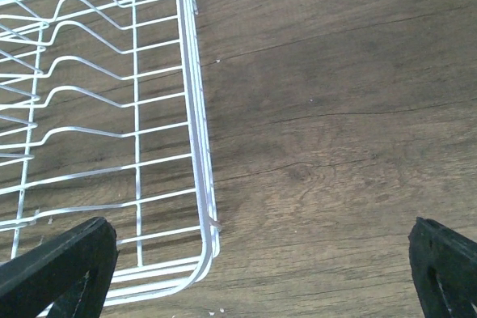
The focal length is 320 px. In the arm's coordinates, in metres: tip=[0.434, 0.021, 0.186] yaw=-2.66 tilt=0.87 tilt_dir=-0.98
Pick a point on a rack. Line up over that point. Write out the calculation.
Rack: pixel (35, 62)
Spot straight below the gripper: (289, 256)
Offset right in the image ≈ -0.278 m
Offset up in the image ≈ 0.200 m
Image right, in the arm's axes = (cos(yaw), sin(yaw)) = (cos(-2.66), sin(-2.66)) = (-0.886, -0.463)
Image up, in the arm's axes = (-sin(yaw), cos(yaw)) = (0.463, -0.886)
Move = offset right × image right + offset up × image up = -0.278 × (-0.886, -0.463) + 0.200 × (0.463, -0.886) = (0.339, -0.048) m
Goal = tip + move = (0.434, 0.021) + (0.339, -0.048) = (0.773, -0.027) m
Length of the move = √(0.339² + (-0.048)²) = 0.342 m
Lined up already (within 0.02 m)? 0.342 ≥ 0.02, so no
